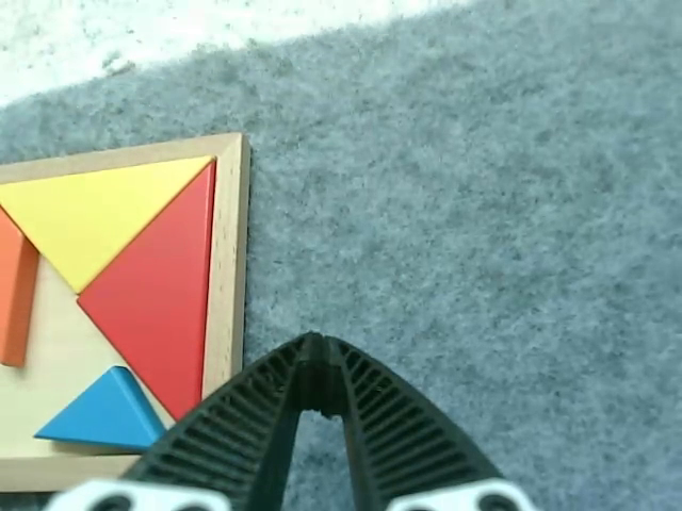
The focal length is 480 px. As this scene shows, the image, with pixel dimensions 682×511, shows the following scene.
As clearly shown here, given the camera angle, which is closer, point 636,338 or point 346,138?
point 636,338

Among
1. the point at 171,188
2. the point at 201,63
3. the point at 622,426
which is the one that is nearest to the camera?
the point at 622,426

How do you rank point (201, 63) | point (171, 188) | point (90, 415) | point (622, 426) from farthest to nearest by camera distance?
point (201, 63), point (171, 188), point (90, 415), point (622, 426)

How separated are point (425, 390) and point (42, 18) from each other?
9.77 inches

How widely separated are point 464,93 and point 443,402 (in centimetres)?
10.9

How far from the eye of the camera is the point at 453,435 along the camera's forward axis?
90 millimetres

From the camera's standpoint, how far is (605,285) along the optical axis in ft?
0.48

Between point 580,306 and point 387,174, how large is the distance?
0.08m

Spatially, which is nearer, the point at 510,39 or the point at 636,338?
the point at 636,338

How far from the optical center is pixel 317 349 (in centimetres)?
12.0

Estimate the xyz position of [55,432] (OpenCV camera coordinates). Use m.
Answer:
(-0.095, 0.057, 0.154)

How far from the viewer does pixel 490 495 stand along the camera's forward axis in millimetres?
76

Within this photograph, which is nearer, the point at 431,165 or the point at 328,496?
the point at 328,496

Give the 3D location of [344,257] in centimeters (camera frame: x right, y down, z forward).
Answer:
(-0.3, 0.0, 16.5)

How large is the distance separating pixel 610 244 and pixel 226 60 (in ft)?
0.53

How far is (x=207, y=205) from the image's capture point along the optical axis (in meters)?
0.17

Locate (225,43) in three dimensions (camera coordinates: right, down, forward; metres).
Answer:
(-0.054, -0.090, 0.204)

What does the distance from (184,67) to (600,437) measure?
20.3 cm

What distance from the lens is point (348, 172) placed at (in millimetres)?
175

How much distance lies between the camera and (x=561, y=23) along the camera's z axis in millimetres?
177

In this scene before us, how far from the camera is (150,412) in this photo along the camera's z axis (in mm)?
152

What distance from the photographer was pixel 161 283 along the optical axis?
16.4 cm

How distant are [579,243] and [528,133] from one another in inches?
1.66
